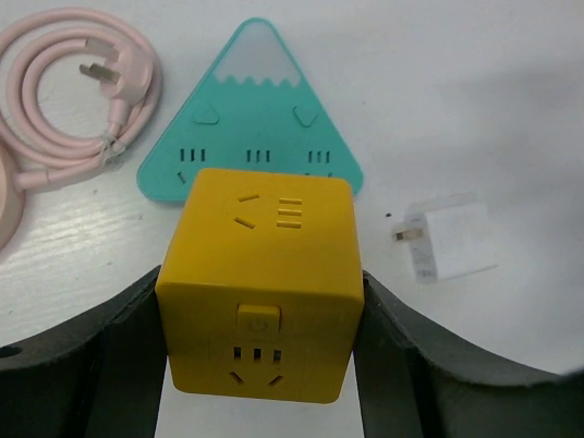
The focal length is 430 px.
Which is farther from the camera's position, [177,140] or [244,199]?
[177,140]

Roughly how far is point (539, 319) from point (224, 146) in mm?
305

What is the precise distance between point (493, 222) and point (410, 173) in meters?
0.087

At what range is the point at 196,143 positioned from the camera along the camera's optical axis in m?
0.265

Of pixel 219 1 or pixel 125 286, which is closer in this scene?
pixel 125 286

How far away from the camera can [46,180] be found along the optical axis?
25.6 centimetres

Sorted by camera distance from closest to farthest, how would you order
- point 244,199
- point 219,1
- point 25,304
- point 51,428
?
point 51,428, point 244,199, point 25,304, point 219,1

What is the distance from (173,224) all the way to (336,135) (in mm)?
126

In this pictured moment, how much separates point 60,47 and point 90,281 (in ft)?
0.506

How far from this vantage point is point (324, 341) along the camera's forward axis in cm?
12.7

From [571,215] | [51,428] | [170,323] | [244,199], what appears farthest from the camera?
[571,215]

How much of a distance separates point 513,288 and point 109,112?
13.51 inches

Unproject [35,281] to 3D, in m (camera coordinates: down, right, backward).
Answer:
(0.040, -0.162, -0.263)

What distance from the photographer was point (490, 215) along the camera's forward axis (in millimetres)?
365

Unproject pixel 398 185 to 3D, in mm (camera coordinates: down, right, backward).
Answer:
(-26, 84, -342)

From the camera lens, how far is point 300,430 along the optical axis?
0.300m

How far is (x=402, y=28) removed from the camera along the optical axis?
359 mm

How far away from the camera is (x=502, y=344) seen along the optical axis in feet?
1.165

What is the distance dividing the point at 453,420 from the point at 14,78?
1.012ft

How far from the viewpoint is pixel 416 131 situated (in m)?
0.352

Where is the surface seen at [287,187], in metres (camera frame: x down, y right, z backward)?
(-0.011, -0.002, -0.149)

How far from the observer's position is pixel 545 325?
0.369m

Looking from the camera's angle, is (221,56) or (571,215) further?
(571,215)
